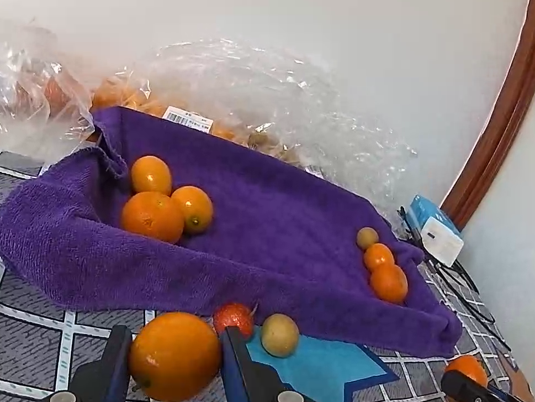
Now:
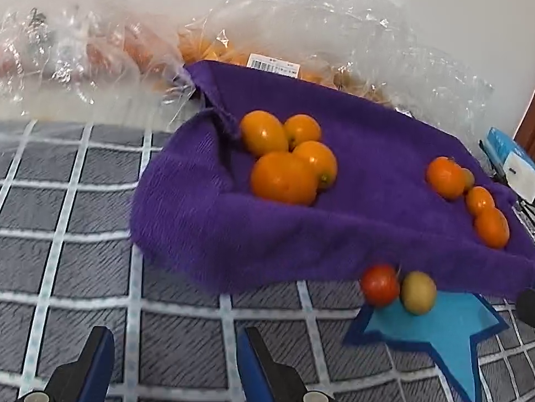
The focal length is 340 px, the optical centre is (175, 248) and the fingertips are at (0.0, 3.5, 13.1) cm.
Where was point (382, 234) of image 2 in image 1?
[237, 273]
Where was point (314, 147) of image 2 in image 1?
[192, 192]
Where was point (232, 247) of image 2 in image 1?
[76, 265]
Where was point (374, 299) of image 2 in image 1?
[227, 335]
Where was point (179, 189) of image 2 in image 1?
[37, 208]
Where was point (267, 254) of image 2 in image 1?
[114, 278]
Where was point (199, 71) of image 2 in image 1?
[106, 116]
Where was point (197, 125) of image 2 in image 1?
[80, 160]
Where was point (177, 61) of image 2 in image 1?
[84, 104]
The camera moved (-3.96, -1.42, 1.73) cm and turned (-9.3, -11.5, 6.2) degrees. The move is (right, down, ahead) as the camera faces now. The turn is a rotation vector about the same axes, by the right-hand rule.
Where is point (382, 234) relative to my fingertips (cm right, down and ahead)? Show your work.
Same point in image 1: (237, 273)
Lens distortion: too large to triangulate
Depth ≈ 15.2 cm
Right of the camera ≈ 10.7 cm
Down from the camera ≈ -0.8 cm
Offset = (right, down, depth) − fingertips = (10.7, -0.8, 15.2) − (0.0, 3.5, 13.1) = (10.7, -4.3, 2.1) cm
Between the fingers? no
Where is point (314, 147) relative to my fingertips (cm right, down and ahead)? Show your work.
Same point in image 1: (192, 192)
Lens distortion: too large to triangulate
Depth ≈ 20.2 cm
Right of the camera ≈ 9.1 cm
Down from the camera ≈ -6.6 cm
Offset = (right, down, depth) − fingertips = (9.1, -6.6, 20.2) − (0.0, 3.5, 13.1) = (9.1, -10.1, 7.1) cm
Between the fingers? no
